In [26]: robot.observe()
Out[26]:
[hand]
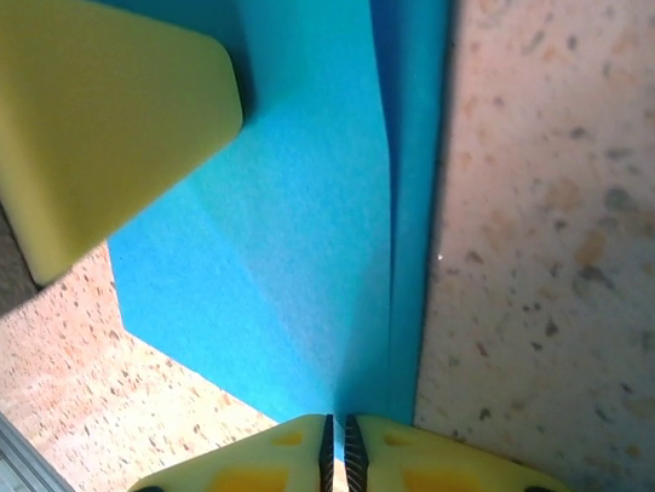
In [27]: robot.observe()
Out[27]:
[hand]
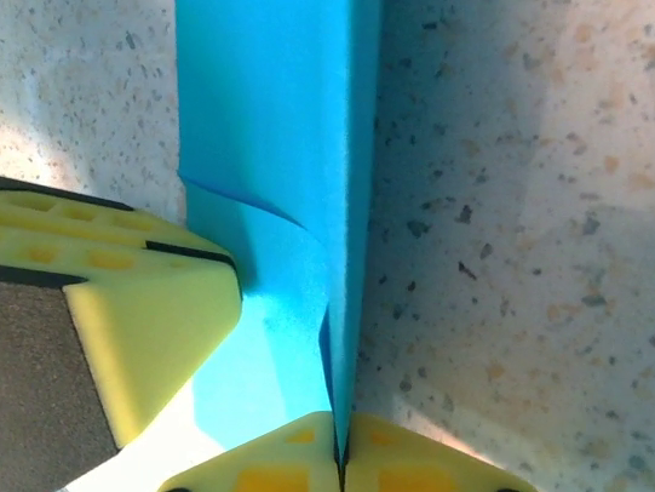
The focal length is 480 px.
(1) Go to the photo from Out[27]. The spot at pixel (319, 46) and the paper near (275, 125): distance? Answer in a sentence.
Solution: The distance is about 0.020 meters.
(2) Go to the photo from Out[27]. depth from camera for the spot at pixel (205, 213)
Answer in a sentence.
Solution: The camera is 0.127 meters from the spot at pixel (205, 213).
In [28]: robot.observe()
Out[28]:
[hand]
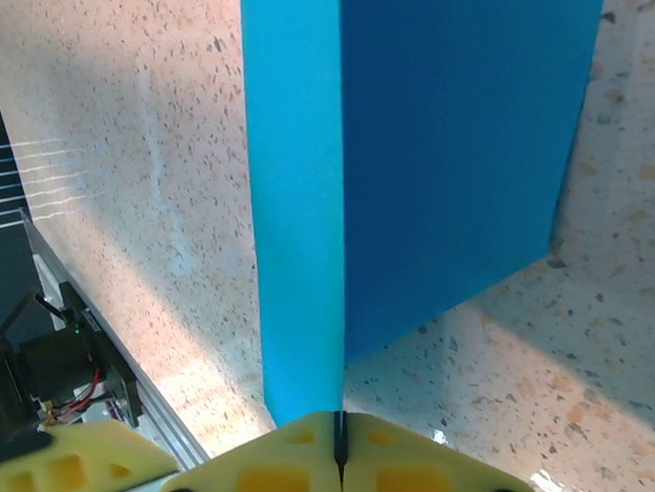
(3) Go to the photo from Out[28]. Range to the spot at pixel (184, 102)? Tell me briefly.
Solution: 0.193 meters from the camera.
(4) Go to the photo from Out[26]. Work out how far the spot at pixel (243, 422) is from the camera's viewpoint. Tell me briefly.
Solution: Estimated at 0.117 meters.
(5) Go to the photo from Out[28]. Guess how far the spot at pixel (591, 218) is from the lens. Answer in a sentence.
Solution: The depth is 0.084 meters.
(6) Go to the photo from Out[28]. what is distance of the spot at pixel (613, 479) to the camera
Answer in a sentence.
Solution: I'd estimate 0.094 meters.
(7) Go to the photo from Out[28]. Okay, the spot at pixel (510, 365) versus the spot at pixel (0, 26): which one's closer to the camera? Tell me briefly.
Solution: the spot at pixel (510, 365)
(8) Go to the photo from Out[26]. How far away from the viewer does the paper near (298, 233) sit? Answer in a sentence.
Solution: The depth is 0.081 meters.
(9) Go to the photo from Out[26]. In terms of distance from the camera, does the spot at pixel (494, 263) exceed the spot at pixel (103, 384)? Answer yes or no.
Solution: No.
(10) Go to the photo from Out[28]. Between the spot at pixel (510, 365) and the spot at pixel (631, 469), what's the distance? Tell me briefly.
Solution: Around 0.030 meters, point to point.
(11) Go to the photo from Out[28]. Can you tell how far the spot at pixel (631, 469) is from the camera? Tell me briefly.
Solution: Roughly 0.090 meters from the viewpoint.
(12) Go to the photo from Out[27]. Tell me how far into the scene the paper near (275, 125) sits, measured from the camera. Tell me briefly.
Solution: Maybe 0.102 meters.
